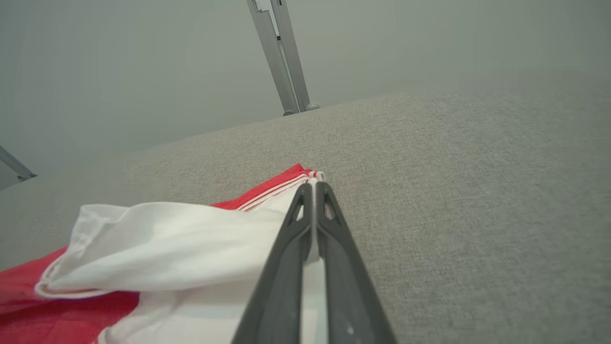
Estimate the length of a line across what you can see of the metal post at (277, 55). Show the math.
Actual size ≈ 7.5 cm
Opposite edges: (266, 59), (297, 49)
Size in the image = √((297 − 266)² + (59 − 49)²) = 33 px
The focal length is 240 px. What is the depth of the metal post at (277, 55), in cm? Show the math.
Distance from the camera = focal length × actual size ÷ size in the image = 240 × 7.5 ÷ 33 = 54.5 cm
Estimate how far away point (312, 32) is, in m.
0.515
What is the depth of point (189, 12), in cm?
48.8
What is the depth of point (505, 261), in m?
0.125
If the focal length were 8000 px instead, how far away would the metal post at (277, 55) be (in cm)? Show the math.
Distance from the camera = focal length × actual size ÷ size in the image = 8000 × 7.5 ÷ 33 = 1818.2 cm
